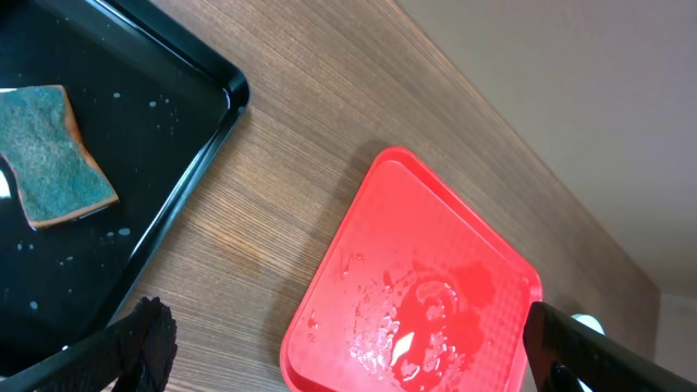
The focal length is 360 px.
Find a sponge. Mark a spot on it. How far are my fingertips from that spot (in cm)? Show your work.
Where the fingertips would meet: pixel (345, 322), depth ≈ 9.5 cm
Sponge: pixel (63, 186), depth ≈ 24.6 cm
Forward = object depth - fingertip depth = 24.6 - 9.5 = 15.1 cm
Right of the fingertips ≈ -19.9 cm
Down from the fingertips ≈ -4.1 cm
Total distance = sqrt(forward^2 + right^2 + down^2) = sqrt(15.1^2 + (-19.9)^2 + (-4.1)^2) = 25.3 cm
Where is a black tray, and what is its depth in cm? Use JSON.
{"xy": [105, 48], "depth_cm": 29.1}
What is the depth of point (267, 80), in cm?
36.7
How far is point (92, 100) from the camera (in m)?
0.284
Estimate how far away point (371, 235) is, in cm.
41.9
